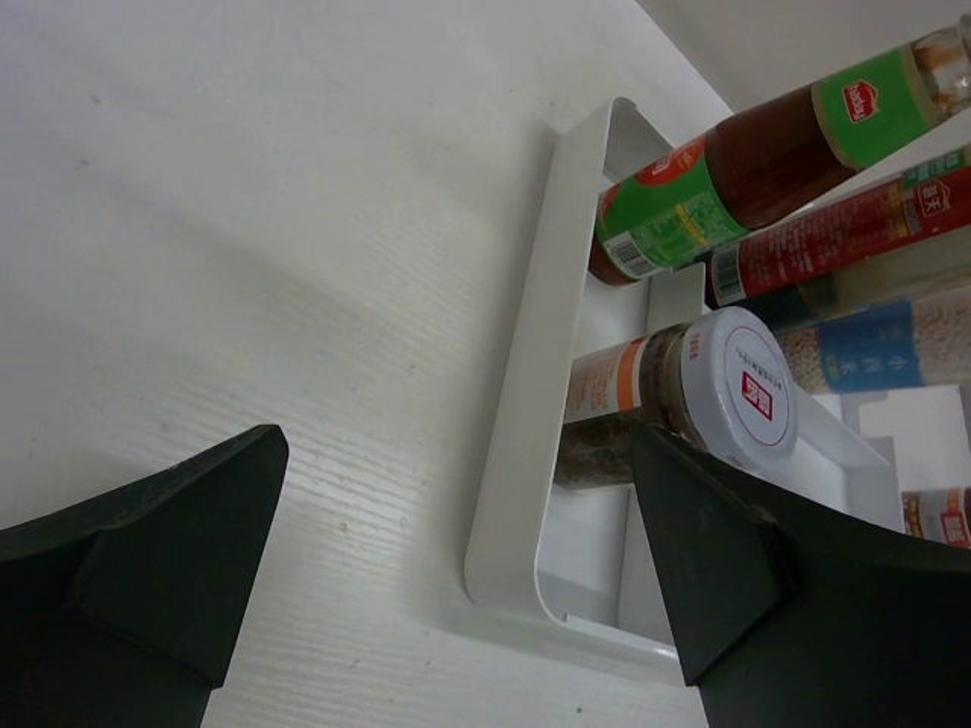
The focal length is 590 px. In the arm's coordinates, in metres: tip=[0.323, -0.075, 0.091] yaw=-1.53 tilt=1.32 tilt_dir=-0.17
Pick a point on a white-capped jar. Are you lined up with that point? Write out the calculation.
White-capped jar: pixel (709, 378)
Going straight down, the gripper lands at: (322, 481)
Gap right in the picture ≈ 0.090 m
Gap up in the picture ≈ 0.031 m
Picture right, in the arm's axes = (cos(yaw), sin(yaw)) = (cos(-1.53), sin(-1.53)) = (0.041, -0.999)
Picture up, in the arm's axes = (-sin(yaw), cos(yaw)) = (0.999, 0.041)
Move = gap right × picture right + gap up × picture up = 0.090 × (0.041, -0.999) + 0.031 × (0.999, 0.041) = (0.035, -0.089) m
Target = tip + move = (0.323, -0.075) + (0.035, -0.089) = (0.358, -0.164) m
Distance to move = √(0.035² + (-0.089)²) = 0.096 m
Lined up (within 0.02 m)? 0.096 ≥ 0.02, so no
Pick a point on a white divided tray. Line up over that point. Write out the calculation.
White divided tray: pixel (557, 560)
Going straight down, the gripper lands at: (322, 481)
Gap right in the picture ≈ 0.113 m
Gap up in the picture ≈ -0.023 m
Picture right, in the arm's axes = (cos(yaw), sin(yaw)) = (cos(-1.53), sin(-1.53)) = (0.041, -0.999)
Picture up, in the arm's axes = (-sin(yaw), cos(yaw)) = (0.999, 0.041)
Move = gap right × picture right + gap up × picture up = 0.113 × (0.041, -0.999) + (-0.023) × (0.999, 0.041) = (-0.018, -0.114) m
Target = tip + move = (0.323, -0.075) + (-0.018, -0.114) = (0.305, -0.189) m
Distance to move = √((-0.018)² + (-0.114)²) = 0.115 m
Lined up to begin with (within 0.02 m)? 0.115 ≥ 0.02, so no
